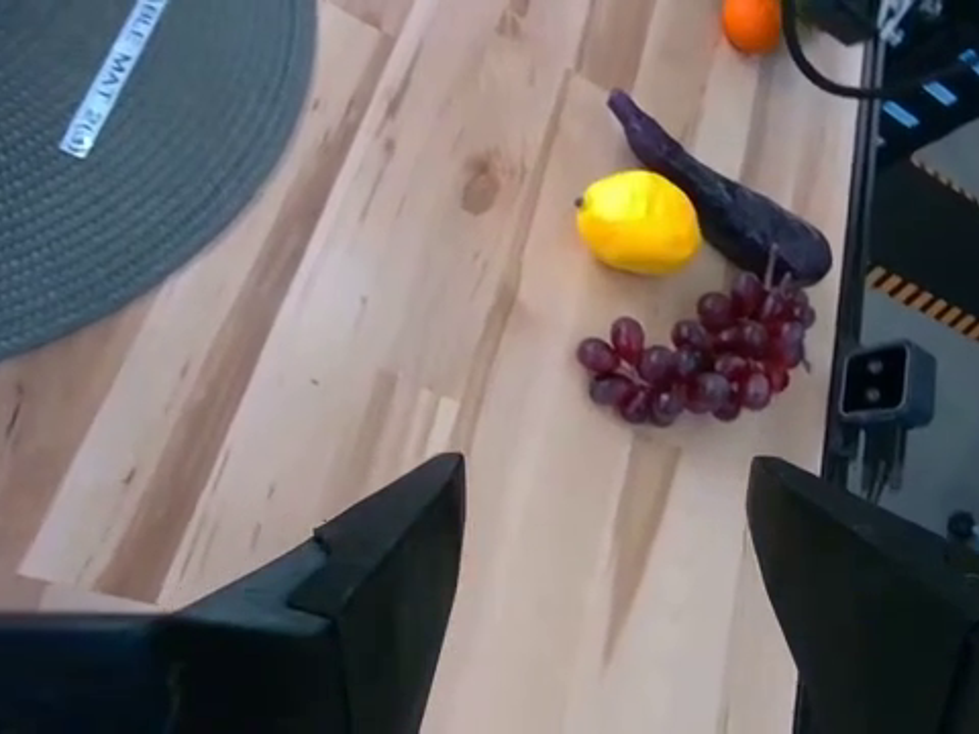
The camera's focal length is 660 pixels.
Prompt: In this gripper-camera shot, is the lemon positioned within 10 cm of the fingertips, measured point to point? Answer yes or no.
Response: No.

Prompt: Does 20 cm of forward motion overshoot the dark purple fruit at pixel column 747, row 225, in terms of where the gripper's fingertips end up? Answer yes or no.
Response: No.

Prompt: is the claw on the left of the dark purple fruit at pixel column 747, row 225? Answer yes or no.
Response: Yes.

